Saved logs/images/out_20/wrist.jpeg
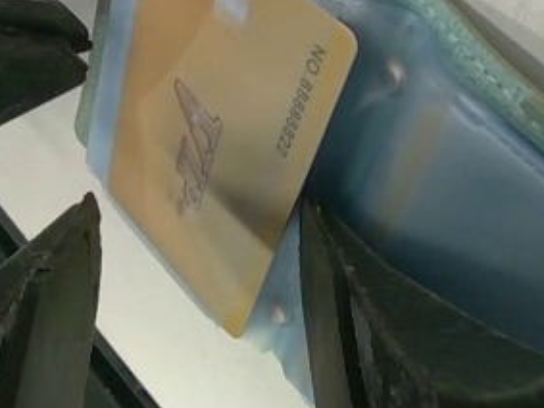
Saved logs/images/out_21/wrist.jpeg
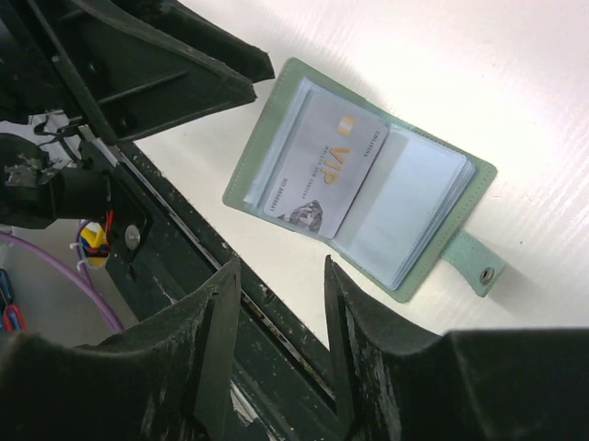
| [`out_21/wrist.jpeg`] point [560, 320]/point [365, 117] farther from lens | Point [365, 117] |
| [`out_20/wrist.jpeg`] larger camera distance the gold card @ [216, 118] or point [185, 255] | Point [185, 255] |
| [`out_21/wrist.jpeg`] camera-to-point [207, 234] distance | 35.9 cm |
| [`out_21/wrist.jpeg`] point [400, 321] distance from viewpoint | 8.5 cm |
